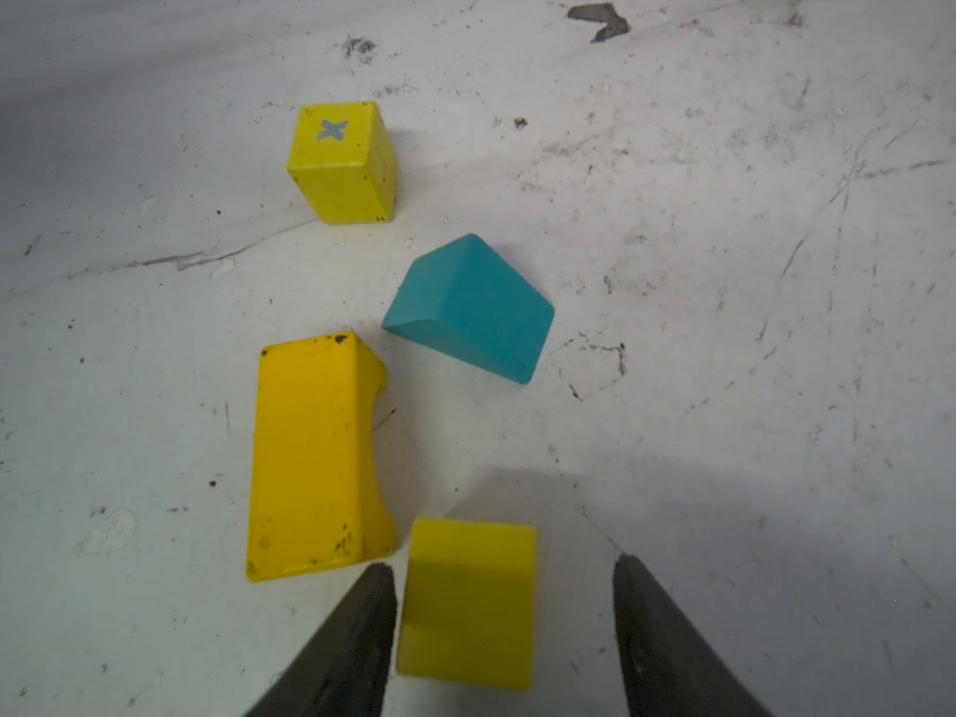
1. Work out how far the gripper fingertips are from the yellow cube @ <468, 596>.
about 0.7 cm
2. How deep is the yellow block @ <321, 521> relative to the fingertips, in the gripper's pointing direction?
about 1.1 cm
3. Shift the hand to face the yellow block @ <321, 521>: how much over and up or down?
left 4.3 cm, up 0.6 cm
